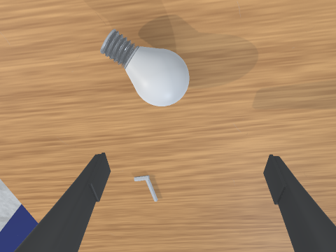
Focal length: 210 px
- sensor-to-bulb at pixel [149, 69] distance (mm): 120
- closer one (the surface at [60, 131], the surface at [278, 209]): surface at [60, 131]
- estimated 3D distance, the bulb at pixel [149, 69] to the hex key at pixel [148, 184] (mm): 133
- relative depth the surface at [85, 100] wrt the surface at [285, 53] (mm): 35
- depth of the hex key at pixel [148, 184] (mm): 216
